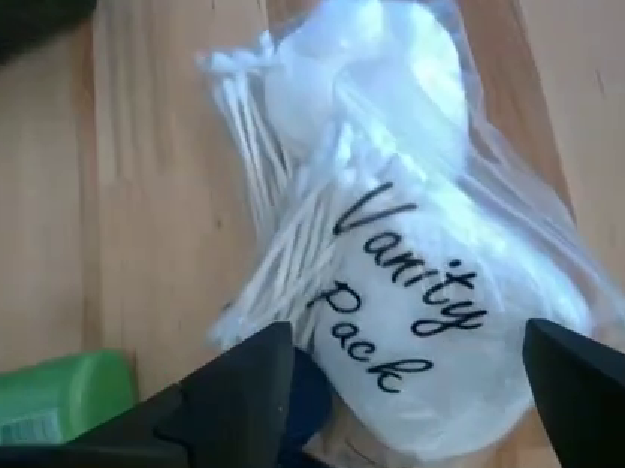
Aligning the claw with the green Pert bottle at x=38, y=404 in the end effector's frame takes 12 centimetres to the left and 5 centimetres down.
In the pointing direction, the distance still to close between the jaws and the green Pert bottle at x=38, y=404 is 4 centimetres.
